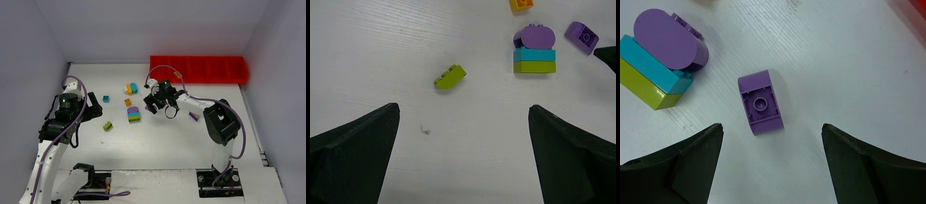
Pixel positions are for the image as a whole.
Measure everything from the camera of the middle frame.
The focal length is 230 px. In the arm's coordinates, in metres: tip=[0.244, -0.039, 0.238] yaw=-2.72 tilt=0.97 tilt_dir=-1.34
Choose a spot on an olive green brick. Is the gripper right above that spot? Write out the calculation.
Olive green brick: pixel (450, 77)
Going straight down, the gripper lands at: (429, 101)
Offset right in the image ≈ 0.026 m
Offset up in the image ≈ 0.036 m
Image right, in the arm's axes = (cos(yaw), sin(yaw)) = (cos(-2.72), sin(-2.72)) = (-0.912, -0.409)
Image up, in the arm's axes = (-sin(yaw), cos(yaw)) = (0.409, -0.912)
Move = offset right × image right + offset up × image up = 0.026 × (-0.912, -0.409) + 0.036 × (0.409, -0.912) = (-0.009, -0.043) m
Target = tip + move = (0.244, -0.039) + (-0.009, -0.043) = (0.235, -0.082) m
Length of the move = √((-0.009)² + (-0.043)²) = 0.044 m
Lined up (within 0.02 m)? 0.044 ≥ 0.02, so no
